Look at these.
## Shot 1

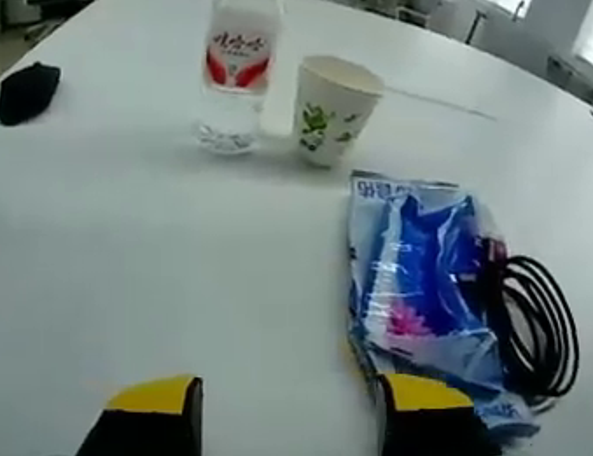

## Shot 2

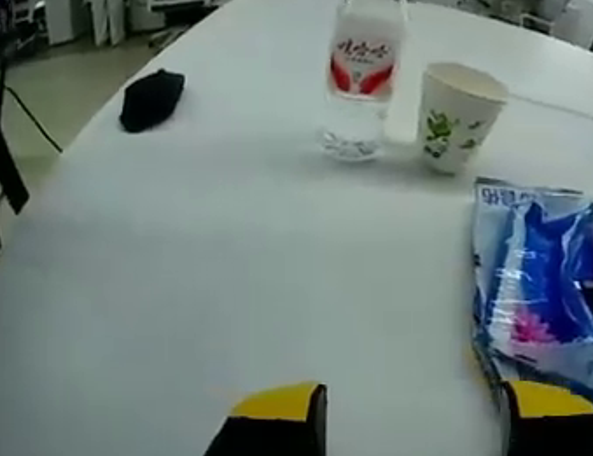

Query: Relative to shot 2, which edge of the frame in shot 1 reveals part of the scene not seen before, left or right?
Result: right
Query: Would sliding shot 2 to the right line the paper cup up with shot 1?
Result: no
